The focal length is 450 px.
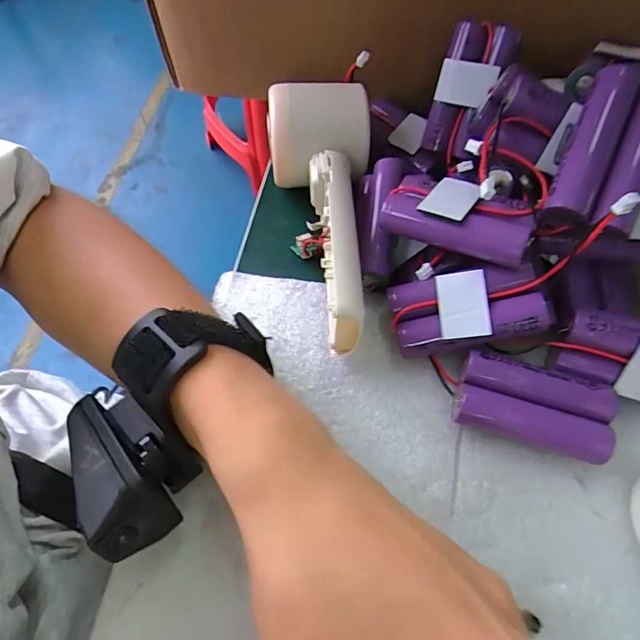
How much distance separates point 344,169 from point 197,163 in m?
1.204

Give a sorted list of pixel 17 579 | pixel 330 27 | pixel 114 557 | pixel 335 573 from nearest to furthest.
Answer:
pixel 335 573, pixel 114 557, pixel 17 579, pixel 330 27

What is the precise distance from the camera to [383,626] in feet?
0.388

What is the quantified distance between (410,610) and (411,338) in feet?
0.386

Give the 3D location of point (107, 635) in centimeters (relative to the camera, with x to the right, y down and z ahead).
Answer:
(-8.4, 12.4, 17.5)

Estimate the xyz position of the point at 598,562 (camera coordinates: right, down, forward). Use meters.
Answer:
(0.114, 0.100, 0.183)

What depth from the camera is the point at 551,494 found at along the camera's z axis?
196mm

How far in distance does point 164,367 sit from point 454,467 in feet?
0.430

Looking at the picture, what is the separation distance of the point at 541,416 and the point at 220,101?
3.932ft

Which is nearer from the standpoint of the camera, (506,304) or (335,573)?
(335,573)

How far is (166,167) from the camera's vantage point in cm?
133.6

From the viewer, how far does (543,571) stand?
18.3cm

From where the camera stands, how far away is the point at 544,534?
0.189 metres

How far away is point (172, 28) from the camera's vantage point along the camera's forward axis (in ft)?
0.929

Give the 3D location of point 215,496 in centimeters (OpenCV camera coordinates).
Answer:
(-4.6, 7.9, 19.9)

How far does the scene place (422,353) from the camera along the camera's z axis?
0.213 metres

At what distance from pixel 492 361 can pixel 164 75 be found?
1.355m

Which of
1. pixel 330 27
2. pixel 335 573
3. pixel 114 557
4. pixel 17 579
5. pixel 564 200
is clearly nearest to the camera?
pixel 335 573

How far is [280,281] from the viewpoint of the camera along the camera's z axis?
250mm

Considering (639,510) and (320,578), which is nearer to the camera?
(320,578)

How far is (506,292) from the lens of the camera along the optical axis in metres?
0.201

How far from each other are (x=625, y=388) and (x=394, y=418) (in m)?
0.104

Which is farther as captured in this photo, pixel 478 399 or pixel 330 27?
pixel 330 27
